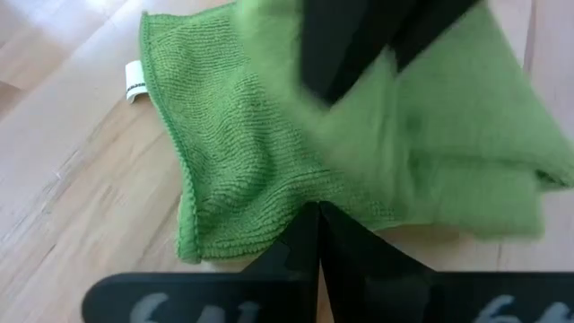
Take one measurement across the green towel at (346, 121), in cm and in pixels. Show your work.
True size: about 16.0 cm
Edges: (170, 135), (543, 106)
Size in pixels = sqrt((543 - 170)^2 + (135 - 106)^2) = 374 px
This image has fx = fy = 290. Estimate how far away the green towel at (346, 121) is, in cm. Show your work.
Distance = focal length * true size / size in pixels = 290 * 16.0 / 374 = 12.4 cm
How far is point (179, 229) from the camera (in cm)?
10.1
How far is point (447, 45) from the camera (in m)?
0.14
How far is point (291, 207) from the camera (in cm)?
10.9
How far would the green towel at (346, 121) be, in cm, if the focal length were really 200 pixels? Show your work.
Distance = focal length * true size / size in pixels = 200 * 16.0 / 374 = 8.6 cm
